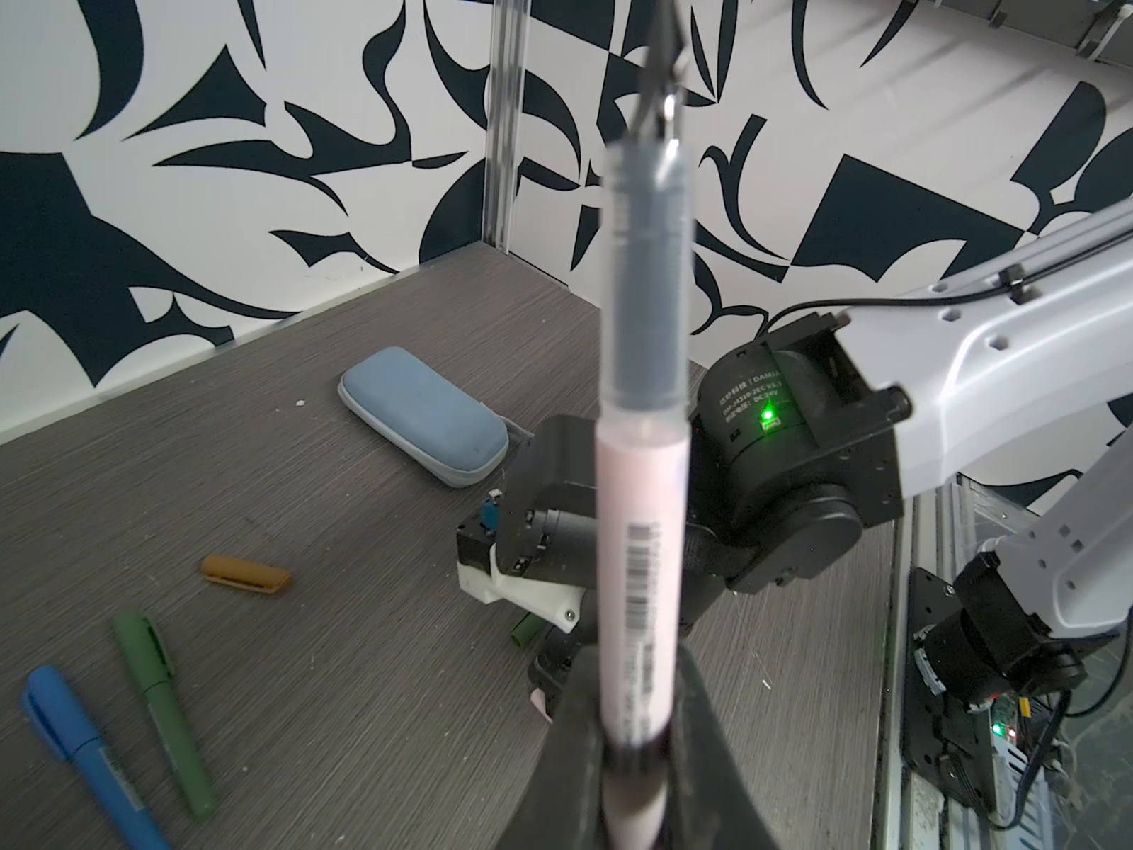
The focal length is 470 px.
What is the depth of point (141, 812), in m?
0.256
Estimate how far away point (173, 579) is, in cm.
33.9
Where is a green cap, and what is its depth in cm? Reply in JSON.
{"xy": [138, 635], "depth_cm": 30.4}
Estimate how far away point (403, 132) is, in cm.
60.7
